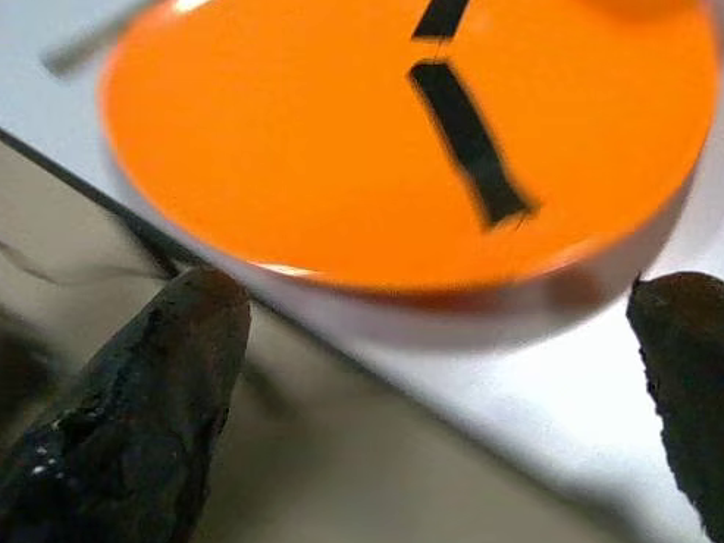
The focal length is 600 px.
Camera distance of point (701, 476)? About 7.9 centimetres
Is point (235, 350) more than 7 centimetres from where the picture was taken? Yes
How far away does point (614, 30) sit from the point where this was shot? About 21.4 centimetres
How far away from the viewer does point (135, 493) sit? About 6.8 centimetres
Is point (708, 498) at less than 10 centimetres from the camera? Yes
